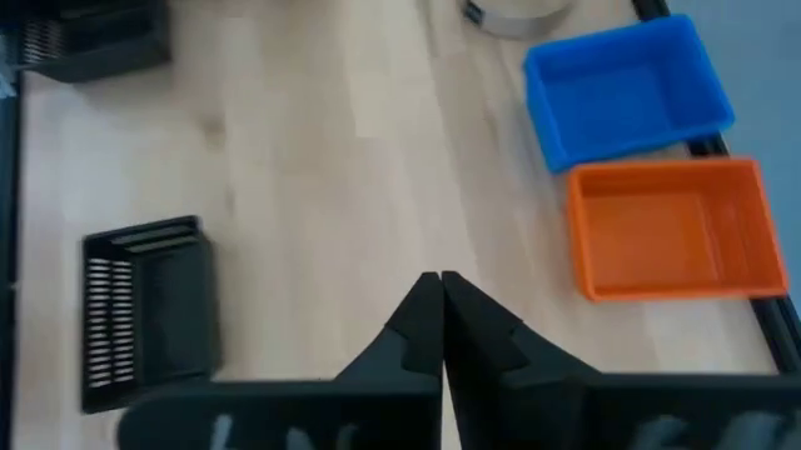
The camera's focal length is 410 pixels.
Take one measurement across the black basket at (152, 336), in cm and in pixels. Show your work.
Physical size ≈ 11.3 cm
Opposite edges: (83, 318), (215, 309)
Size in the image = √((215 - 83)² + (318 - 309)²) = 132 px
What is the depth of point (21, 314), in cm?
42.0
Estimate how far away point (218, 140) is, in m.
0.449
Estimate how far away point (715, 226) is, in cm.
37.8
